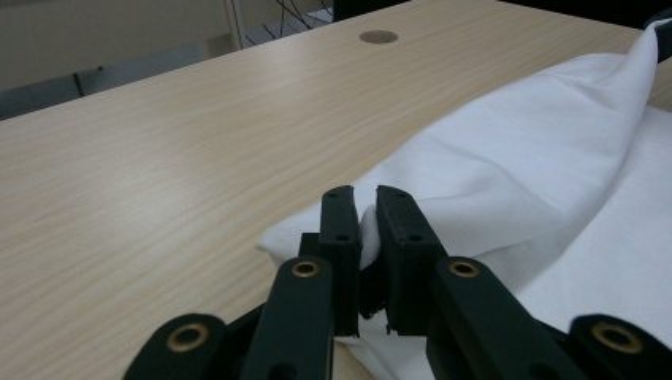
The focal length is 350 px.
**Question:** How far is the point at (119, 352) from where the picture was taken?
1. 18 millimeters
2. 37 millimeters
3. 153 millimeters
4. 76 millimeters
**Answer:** 3.

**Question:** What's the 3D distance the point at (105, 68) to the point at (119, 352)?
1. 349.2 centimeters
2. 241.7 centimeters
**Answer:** 2.

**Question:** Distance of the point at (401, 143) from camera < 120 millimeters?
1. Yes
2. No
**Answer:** 2.

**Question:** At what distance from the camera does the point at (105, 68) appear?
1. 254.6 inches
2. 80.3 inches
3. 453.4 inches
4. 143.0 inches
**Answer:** 2.

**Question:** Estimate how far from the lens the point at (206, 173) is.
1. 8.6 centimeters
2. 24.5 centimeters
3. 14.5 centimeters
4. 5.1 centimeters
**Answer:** 2.

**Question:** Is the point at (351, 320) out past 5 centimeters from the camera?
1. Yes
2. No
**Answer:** 1.

